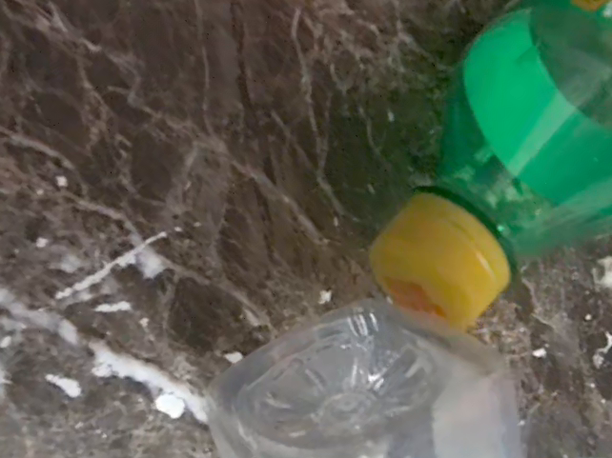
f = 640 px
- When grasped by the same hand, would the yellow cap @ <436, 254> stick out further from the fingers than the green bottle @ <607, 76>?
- No.
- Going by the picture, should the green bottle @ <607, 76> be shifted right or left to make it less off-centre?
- Left.
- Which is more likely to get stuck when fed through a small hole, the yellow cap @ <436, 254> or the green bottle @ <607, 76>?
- The green bottle.
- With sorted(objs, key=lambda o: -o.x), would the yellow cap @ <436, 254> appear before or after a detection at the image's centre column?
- Before.
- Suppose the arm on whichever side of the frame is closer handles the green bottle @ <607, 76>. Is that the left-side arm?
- No.
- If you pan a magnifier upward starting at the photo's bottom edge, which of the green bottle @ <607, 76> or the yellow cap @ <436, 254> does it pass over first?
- The yellow cap.
